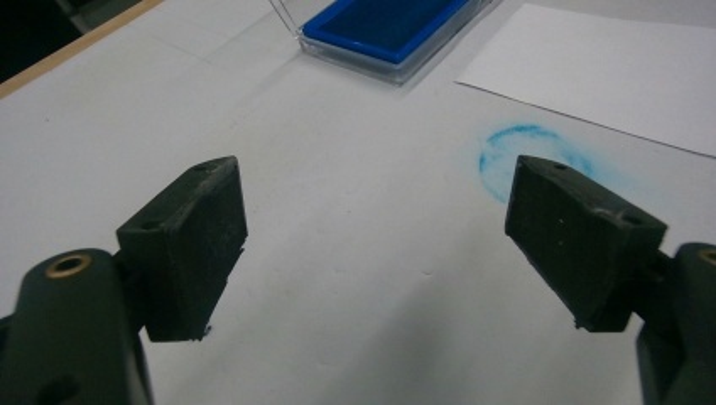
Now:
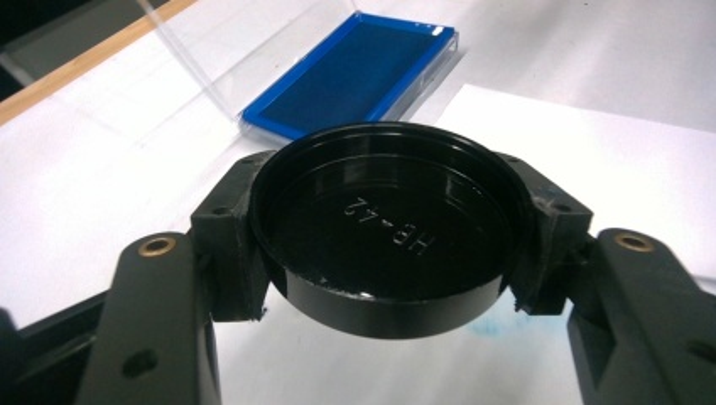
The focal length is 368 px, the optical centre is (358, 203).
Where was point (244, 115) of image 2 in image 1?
[304, 29]
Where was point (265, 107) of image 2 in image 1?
[327, 21]
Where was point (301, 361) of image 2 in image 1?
[352, 227]
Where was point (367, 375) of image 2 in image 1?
[412, 238]
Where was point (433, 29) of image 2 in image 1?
out of view
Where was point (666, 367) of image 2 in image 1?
on the gripper
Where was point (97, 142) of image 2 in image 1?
[168, 59]
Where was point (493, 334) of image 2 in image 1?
hidden
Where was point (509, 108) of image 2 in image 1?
[568, 25]
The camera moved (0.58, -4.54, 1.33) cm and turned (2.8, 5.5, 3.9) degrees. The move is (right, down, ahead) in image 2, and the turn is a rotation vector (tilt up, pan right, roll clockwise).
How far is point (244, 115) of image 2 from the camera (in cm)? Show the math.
In image 1: (304, 29)
Lens distortion: small
Without the rotation = (304, 29) rotated by (-2.8, -5.5, -3.9) degrees = (258, 52)
Parallax in y = 52 - 115 = -63 px
Pixels from centre = 52 - 203 = -151 px
Depth = (focal length × move down - pixels from centre × move ahead) / parallax = (368 × (-4.54) - (-151) × 1.33) / (-63) = (-1670.72 - (-200.83)) / (-63) = -1469.89 / (-63) = 23.3 cm
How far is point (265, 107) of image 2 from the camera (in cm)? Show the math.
In image 1: (327, 21)
Lens distortion: small
Without the rotation = (327, 21) rotated by (-2.8, -5.5, -3.9) degrees = (280, 44)
Parallax in y = 44 - 107 = -63 px
Pixels from centre = 44 - 203 = -159 px
Depth = (focal length × move down - pixels from centre × move ahead) / parallax = (368 × (-4.54) - (-159) × 1.33) / (-63) = (-1670.72 - (-211.47)) / (-63) = -1459.25 / (-63) = 23.2 cm
